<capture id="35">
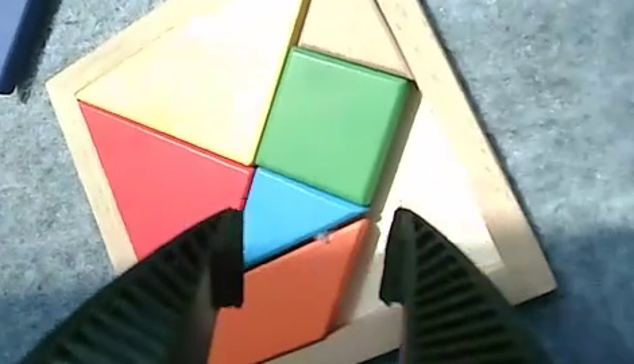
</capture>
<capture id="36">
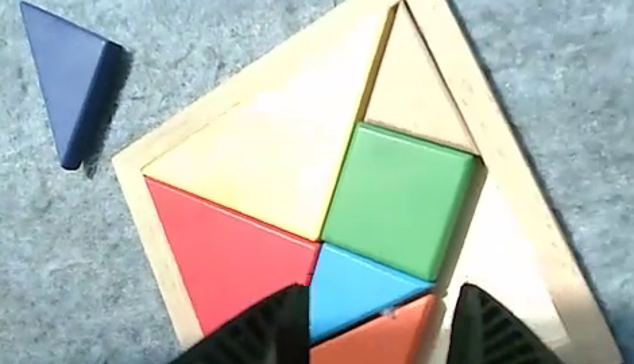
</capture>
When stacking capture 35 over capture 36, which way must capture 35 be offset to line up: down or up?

down

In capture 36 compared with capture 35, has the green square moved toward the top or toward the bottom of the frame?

toward the bottom

